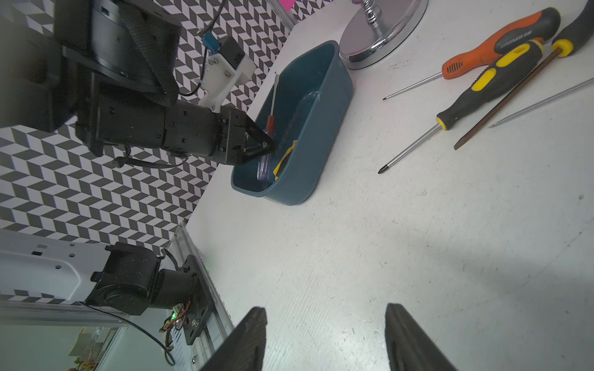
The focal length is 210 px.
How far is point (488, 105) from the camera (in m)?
0.19
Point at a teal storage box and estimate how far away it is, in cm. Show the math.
Pixel: (324, 106)
Opposite edges: (266, 198), (329, 40)
Span in the image = sqrt((329 - 266)^2 + (198 - 40)^2) = 170 px
Real span: about 23.1 cm
Distance = focal length * real span / span in the image = 210 * 23.1 / 170 = 28.5 cm
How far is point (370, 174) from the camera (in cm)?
23.8
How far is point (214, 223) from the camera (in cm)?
44.3
